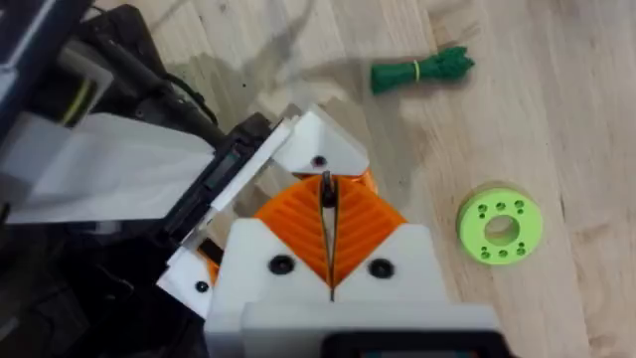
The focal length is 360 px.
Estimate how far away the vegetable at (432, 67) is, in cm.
34.3
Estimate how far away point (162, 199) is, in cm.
21.5
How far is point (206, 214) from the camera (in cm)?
25.7
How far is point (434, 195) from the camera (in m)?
0.417
